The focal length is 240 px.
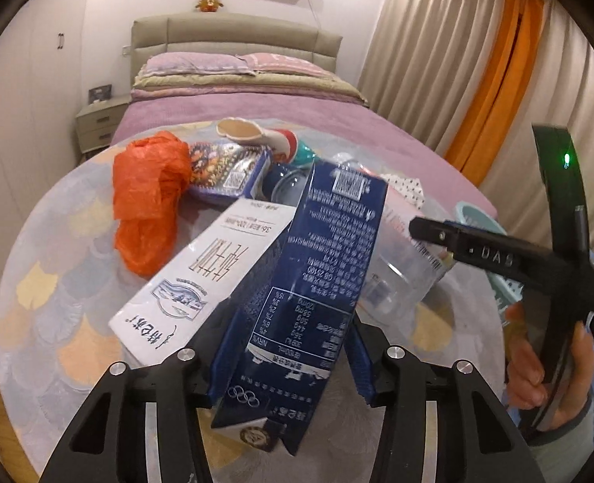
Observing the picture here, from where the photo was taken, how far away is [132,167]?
14.1 cm

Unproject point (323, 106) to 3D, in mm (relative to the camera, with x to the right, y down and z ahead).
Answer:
(168, -847, 1343)

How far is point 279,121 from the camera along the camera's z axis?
0.385 m

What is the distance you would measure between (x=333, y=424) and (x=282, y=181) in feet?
0.603

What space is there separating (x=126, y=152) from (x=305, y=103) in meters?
1.412

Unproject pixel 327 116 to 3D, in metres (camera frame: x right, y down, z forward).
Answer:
(0.164, -0.671, 1.170)

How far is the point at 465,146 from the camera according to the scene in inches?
57.72

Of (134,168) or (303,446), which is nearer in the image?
(303,446)

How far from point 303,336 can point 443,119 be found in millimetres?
2196

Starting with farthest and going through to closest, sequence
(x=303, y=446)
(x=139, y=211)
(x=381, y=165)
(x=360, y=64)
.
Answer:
(x=360, y=64) → (x=381, y=165) → (x=139, y=211) → (x=303, y=446)

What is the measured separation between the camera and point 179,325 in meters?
0.097

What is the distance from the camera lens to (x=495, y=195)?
1.333 m

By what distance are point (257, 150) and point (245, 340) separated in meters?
0.158

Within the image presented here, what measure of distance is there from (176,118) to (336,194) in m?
1.011

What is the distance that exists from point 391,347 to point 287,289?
48 mm

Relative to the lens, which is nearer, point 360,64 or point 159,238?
point 159,238

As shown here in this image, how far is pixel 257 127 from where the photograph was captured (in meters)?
0.193

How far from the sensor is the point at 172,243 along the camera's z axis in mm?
166

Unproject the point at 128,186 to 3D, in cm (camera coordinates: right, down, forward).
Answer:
(-11.8, -3.9, 13.7)

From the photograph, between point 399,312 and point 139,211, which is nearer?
point 139,211

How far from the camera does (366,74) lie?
2.148 metres

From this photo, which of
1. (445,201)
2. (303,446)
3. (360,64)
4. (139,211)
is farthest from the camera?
(360,64)

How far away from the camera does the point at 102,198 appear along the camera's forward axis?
18.2cm
